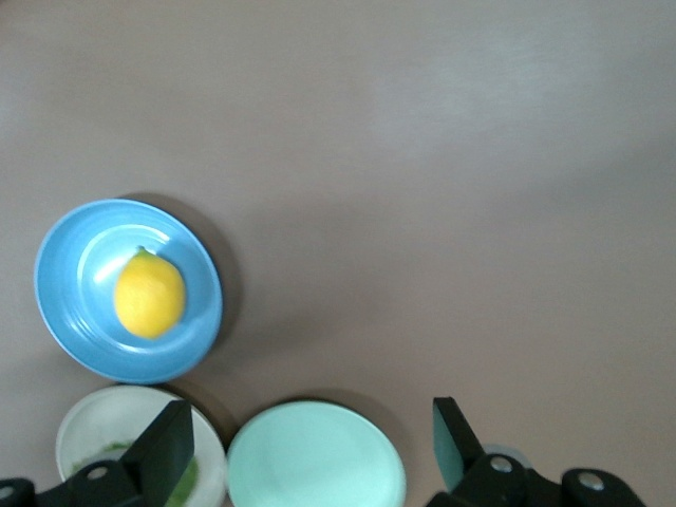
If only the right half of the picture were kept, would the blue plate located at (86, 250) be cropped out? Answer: yes
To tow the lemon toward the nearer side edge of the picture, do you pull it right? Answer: no
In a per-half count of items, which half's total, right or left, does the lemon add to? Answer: left
